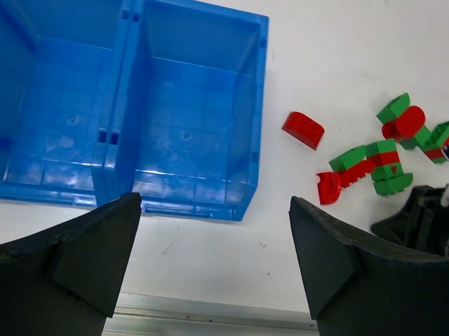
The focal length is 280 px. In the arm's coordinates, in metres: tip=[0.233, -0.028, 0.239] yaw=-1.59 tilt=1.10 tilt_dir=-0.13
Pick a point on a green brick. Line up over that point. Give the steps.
Green brick: at (400, 104)
Spot straight below the gripper: (186, 215)
Error right in the image ≈ 0.333 m
Error up in the image ≈ 0.179 m
Image right, in the arm's axes = (cos(yaw), sin(yaw)) = (cos(-1.59), sin(-1.59)) = (-0.019, -1.000)
Image up, in the arm's axes = (-sin(yaw), cos(yaw)) = (1.000, -0.019)
Move = error right × image right + error up × image up = 0.333 × (-0.019, -1.000) + 0.179 × (1.000, -0.019) = (0.173, -0.336) m
New position = tip + move = (0.233, -0.028) + (0.173, -0.336) = (0.406, -0.364) m
Distance to move = √(0.173² + (-0.336)²) = 0.378 m
Lined up before the move (within 0.02 m)? 0.378 ≥ 0.02, so no
